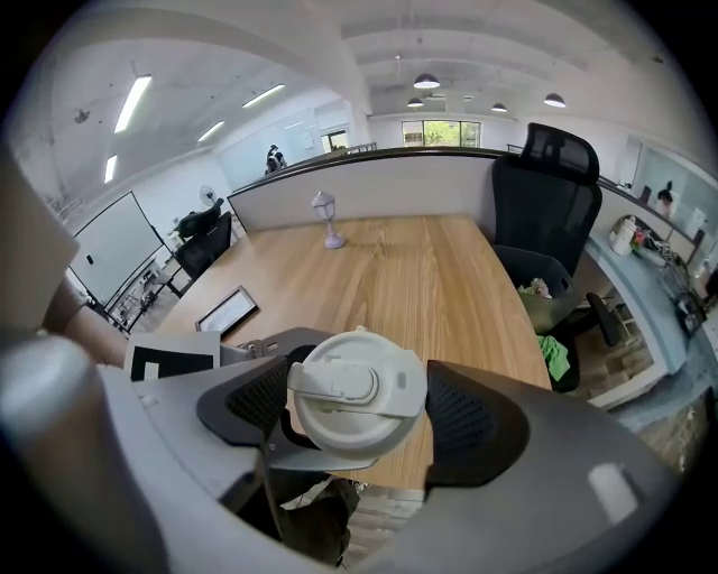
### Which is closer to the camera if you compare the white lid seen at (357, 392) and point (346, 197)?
the white lid seen at (357, 392)

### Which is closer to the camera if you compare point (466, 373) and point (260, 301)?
point (466, 373)

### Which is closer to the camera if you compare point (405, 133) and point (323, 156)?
point (323, 156)

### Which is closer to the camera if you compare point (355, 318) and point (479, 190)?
point (355, 318)

